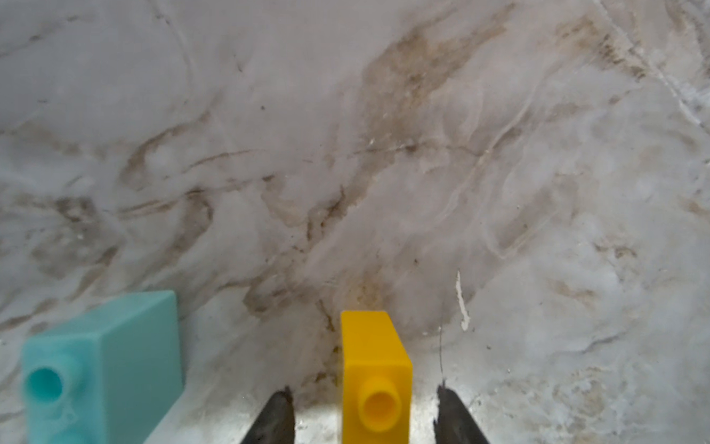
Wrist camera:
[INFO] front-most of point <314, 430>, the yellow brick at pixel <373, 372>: the yellow brick at pixel <373, 372>
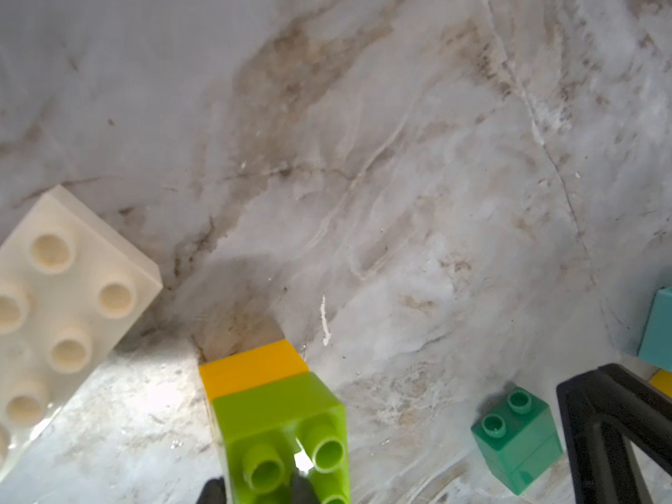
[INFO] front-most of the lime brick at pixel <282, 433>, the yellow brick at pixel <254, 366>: the lime brick
